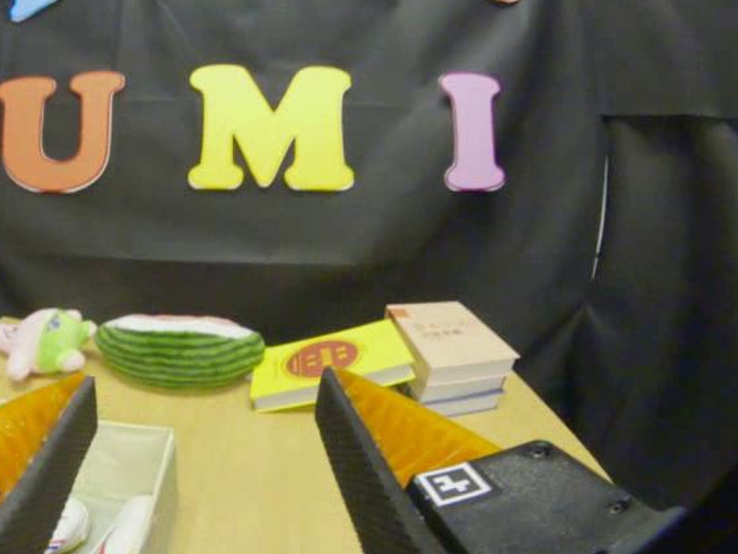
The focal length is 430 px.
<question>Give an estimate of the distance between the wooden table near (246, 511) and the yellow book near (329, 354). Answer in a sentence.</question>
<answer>Taking depth into account, the wooden table near (246, 511) and the yellow book near (329, 354) are 34.4cm apart.</answer>
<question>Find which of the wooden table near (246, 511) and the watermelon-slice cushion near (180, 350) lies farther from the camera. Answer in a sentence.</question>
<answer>From the camera's viewpoint, the farther of the wooden table near (246, 511) and the watermelon-slice cushion near (180, 350) is the watermelon-slice cushion.</answer>
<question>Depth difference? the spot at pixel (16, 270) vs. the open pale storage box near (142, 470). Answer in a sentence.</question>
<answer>The difference in camera distance, the spot at pixel (16, 270) minus the open pale storage box near (142, 470), is 42.2cm.</answer>
